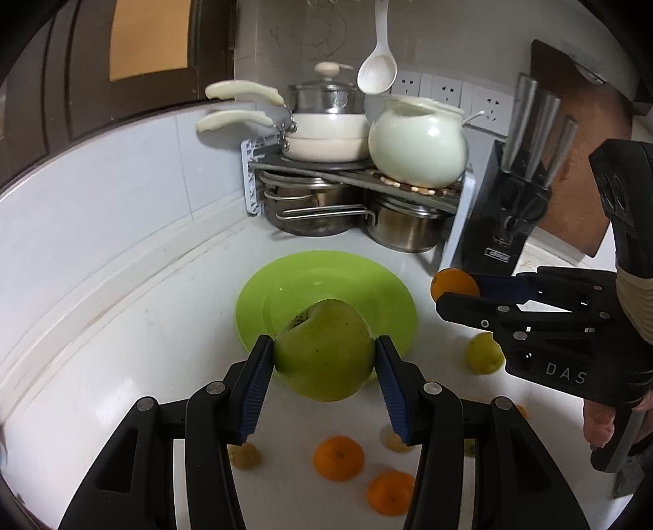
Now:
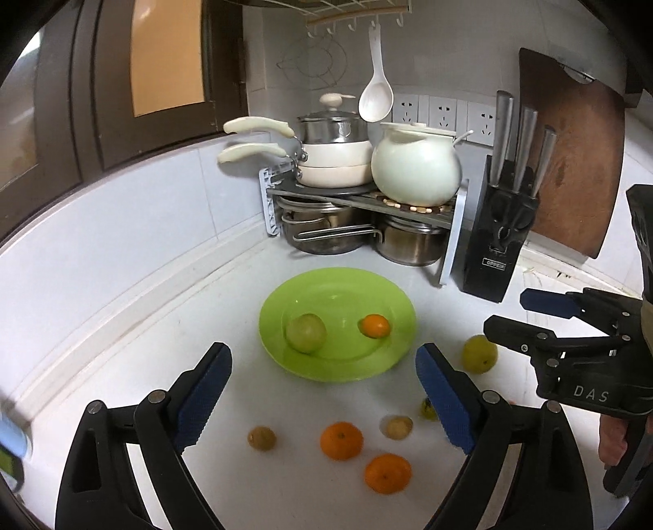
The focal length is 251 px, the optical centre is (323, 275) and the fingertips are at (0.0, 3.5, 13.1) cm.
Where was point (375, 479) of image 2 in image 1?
[382, 501]
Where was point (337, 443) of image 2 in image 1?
[336, 463]
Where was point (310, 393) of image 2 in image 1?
[297, 399]
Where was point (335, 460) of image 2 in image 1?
[333, 480]
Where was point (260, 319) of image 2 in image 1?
[237, 308]
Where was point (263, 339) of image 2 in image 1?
[241, 333]
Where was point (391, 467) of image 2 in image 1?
[398, 487]
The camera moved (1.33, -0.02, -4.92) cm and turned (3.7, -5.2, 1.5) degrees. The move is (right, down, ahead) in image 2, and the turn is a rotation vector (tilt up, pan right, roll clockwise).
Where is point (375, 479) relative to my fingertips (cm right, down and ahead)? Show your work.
In image 1: (382, 501)
Lens distortion: too large to triangulate
Depth by eye ≈ 15.9 cm
Right of the camera ≈ 4.5 cm
Down from the camera ≈ 17.5 cm
From the fingertips = (right, down, depth) − fingertips = (4.5, 17.5, 15.9) − (0.0, 3.5, 13.1) = (4.5, 14.0, 2.8) cm
Between the fingers? no
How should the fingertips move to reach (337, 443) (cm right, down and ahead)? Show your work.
In image 1: (336, 463)
Lens distortion: too large to triangulate
Depth by eye ≈ 18.9 cm
Right of the camera ≈ 1.3 cm
Down from the camera ≈ 15.2 cm
From the fingertips = (right, down, depth) − fingertips = (1.3, 15.2, 18.9) − (0.0, 3.5, 13.1) = (1.3, 11.7, 5.8) cm
Between the fingers? no
